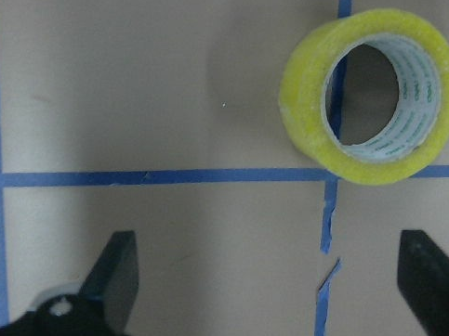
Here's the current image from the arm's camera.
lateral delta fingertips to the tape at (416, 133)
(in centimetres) Right: 10.7 centimetres.
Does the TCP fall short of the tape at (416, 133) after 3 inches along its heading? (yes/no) Yes.
